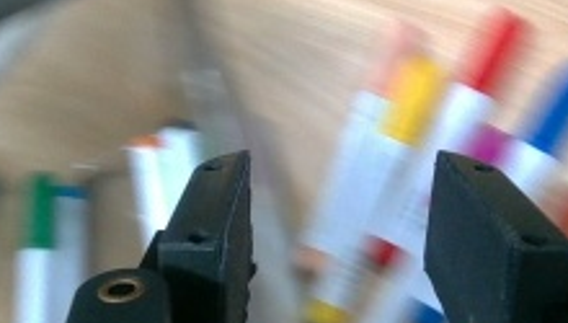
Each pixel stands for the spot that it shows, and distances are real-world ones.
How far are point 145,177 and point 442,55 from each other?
0.538 feet

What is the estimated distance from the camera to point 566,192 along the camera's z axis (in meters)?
0.238

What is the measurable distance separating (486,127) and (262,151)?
11.2cm

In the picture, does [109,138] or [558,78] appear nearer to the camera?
[558,78]

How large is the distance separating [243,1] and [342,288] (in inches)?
7.49

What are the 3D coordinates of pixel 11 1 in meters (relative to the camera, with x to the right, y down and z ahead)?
(-0.115, -0.068, 0.238)

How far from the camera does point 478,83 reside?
25.9 cm

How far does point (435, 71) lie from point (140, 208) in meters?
0.169

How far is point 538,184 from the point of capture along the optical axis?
0.764 ft

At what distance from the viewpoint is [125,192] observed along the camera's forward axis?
1.029 feet

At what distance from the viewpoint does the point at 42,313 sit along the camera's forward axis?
270 millimetres

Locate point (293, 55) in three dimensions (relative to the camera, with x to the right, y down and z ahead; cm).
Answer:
(0.5, -5.9, 31.5)

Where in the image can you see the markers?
(445, 143)

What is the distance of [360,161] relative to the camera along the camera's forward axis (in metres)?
0.260

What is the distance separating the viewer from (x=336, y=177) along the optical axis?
26.1 centimetres

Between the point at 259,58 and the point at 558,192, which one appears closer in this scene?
the point at 558,192

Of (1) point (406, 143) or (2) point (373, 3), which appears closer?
(1) point (406, 143)

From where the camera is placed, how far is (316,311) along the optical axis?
24.1cm
